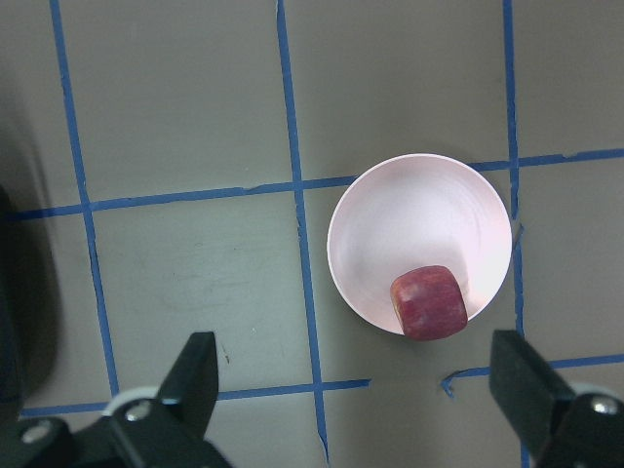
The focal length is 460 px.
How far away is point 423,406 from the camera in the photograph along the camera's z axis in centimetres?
53.7

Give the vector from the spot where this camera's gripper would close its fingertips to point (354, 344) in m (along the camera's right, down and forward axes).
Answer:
(0.028, 0.091, 0.368)

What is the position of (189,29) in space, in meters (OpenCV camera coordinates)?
(-0.139, -0.216, 0.485)

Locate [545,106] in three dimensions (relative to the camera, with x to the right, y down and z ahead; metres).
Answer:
(0.245, -0.136, 0.494)

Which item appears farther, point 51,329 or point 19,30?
point 51,329

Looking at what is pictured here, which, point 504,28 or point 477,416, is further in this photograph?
point 477,416

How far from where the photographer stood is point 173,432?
9.0cm

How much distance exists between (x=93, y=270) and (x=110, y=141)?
14.7 cm

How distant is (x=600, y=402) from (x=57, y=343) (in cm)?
57.3

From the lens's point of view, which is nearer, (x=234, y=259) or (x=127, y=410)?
(x=127, y=410)

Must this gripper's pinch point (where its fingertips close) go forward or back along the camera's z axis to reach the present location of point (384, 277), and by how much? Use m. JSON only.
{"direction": "forward", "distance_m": 0.353}

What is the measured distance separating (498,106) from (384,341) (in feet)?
0.952

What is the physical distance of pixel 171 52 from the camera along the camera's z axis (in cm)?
48.8

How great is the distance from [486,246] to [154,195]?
0.371m

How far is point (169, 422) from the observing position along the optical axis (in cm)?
9.6

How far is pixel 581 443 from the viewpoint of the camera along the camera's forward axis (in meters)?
0.079

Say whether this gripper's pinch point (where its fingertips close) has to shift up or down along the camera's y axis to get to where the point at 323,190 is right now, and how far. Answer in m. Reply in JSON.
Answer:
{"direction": "up", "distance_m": 0.085}

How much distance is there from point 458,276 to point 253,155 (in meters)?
0.266

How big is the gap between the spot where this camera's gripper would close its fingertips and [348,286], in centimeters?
34.3

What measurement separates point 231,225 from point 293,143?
0.376ft

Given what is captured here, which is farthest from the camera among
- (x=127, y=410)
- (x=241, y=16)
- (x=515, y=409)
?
(x=241, y=16)

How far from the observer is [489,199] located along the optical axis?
0.483 meters

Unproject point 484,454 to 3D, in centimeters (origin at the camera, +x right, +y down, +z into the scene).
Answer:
(19.6, 26.6, 54.4)

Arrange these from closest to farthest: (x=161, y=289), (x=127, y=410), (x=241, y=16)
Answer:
(x=127, y=410)
(x=241, y=16)
(x=161, y=289)

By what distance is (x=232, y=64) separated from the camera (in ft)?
1.605

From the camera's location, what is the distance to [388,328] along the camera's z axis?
1.627ft

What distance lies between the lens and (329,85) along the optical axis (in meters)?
0.492
